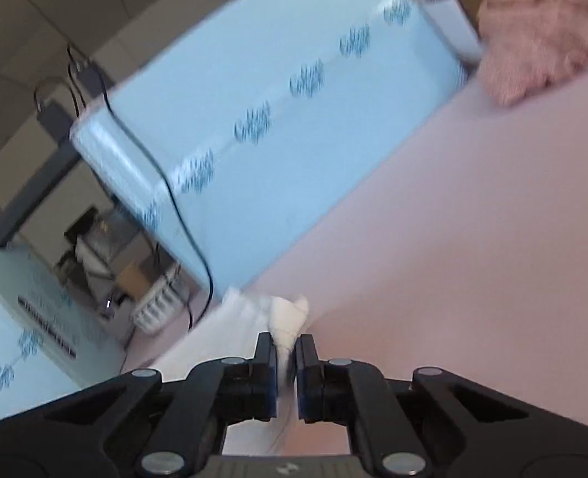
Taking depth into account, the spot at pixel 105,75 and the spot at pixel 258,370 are 56 centimetres apart.
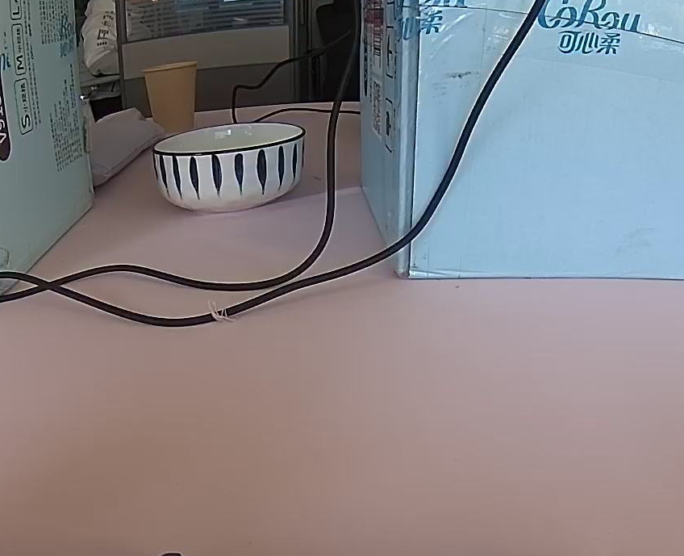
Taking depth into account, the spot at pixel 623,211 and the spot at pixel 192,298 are 22 centimetres apart.
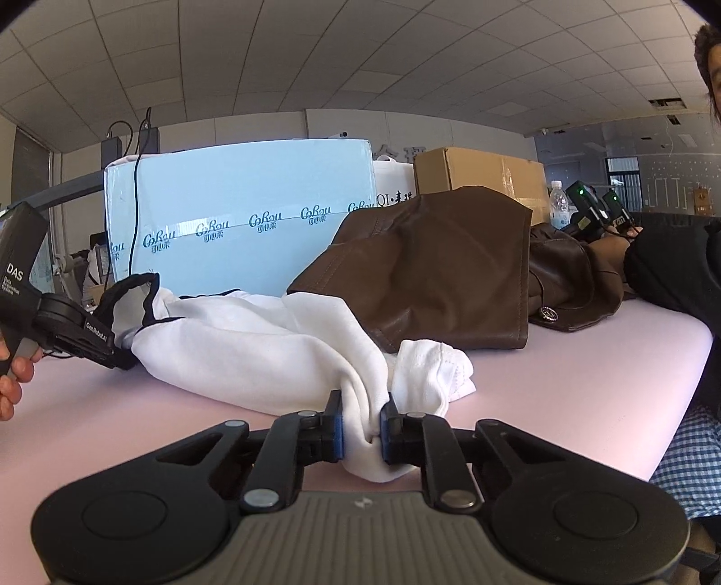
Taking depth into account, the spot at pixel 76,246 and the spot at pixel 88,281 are 140 centimetres apart.
